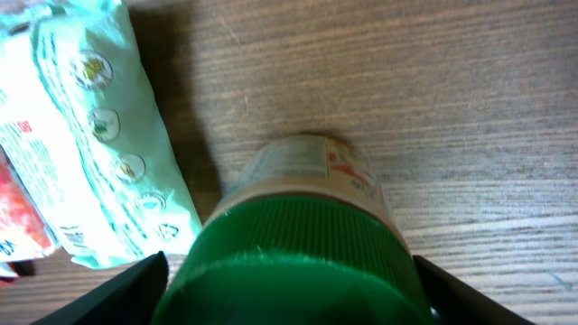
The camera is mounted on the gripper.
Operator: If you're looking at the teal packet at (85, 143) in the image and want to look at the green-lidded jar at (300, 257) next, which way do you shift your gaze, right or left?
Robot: right
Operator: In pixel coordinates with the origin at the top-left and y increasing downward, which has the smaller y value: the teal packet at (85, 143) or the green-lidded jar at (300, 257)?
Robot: the teal packet
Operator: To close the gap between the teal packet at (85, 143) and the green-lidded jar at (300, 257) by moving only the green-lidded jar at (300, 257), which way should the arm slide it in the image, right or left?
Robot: left
